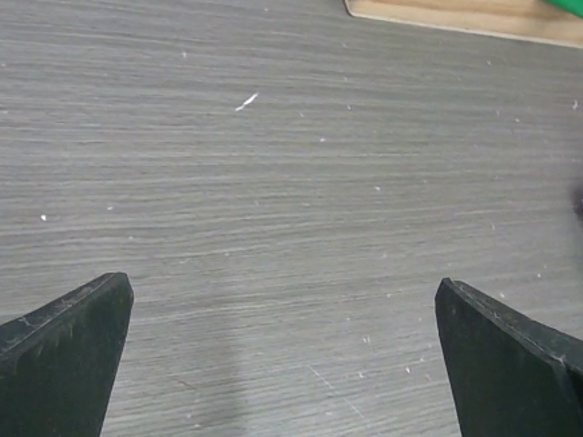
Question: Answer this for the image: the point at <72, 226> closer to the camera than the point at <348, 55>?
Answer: yes

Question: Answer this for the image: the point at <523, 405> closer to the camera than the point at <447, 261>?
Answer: yes

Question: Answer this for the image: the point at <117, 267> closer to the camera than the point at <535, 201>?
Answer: yes

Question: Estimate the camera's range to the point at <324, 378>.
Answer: about 31.4 cm

